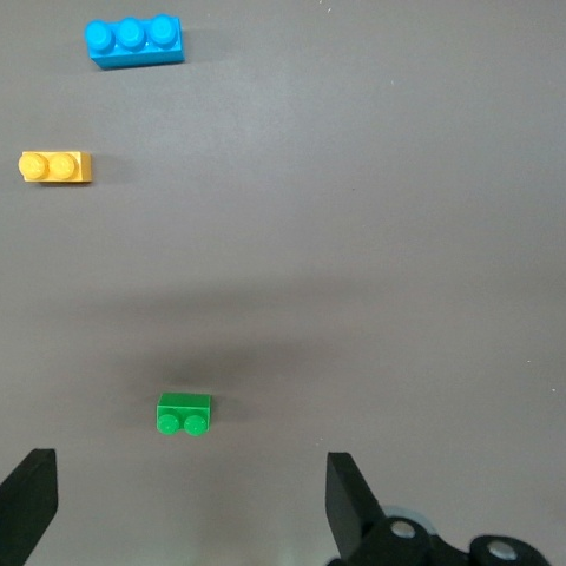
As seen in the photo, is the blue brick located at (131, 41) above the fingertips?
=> yes
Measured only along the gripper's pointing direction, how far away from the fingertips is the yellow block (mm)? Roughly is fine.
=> approximately 321 millimetres
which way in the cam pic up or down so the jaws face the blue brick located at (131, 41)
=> up
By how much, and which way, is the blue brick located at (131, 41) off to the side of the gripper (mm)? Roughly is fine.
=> 79 millimetres to the left
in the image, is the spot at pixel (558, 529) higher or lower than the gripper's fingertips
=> lower
